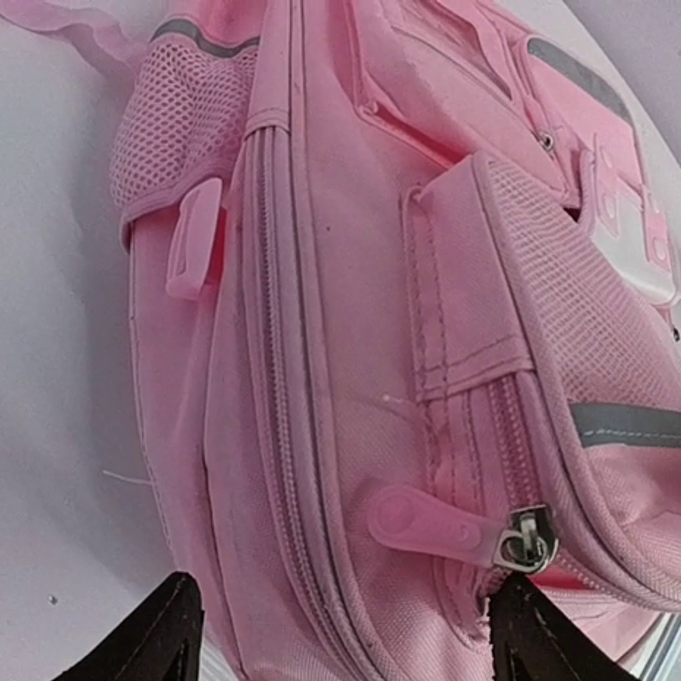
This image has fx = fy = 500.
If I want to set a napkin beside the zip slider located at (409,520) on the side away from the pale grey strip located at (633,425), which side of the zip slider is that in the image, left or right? left
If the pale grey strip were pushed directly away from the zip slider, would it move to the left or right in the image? right
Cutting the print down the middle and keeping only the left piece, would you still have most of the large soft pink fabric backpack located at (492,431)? no
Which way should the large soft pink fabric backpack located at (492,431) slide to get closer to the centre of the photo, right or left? left
